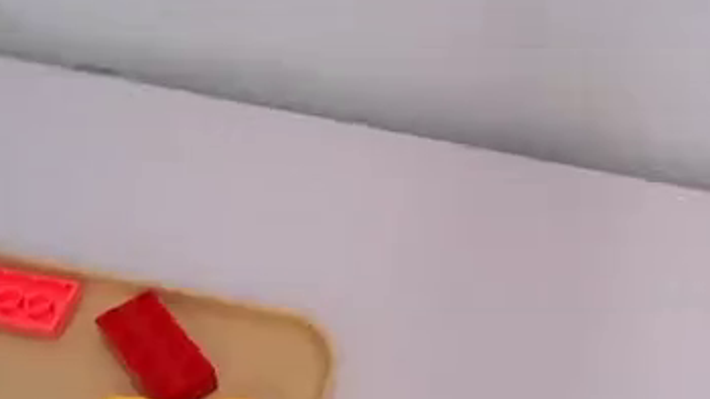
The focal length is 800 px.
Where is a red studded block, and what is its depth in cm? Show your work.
Position in the image: (169, 365)
Edge pixels: (128, 370), (186, 333)
Size in pixels = √((186 − 128)² + (370 − 333)²) = 69 px
Physical size ≈ 3.2 cm
Depth = focal length × physical size ÷ size in pixels = 800 × 3.2 ÷ 69 = 37.1 cm
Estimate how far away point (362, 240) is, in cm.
48.7
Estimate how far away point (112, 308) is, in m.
0.41
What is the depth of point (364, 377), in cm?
42.4
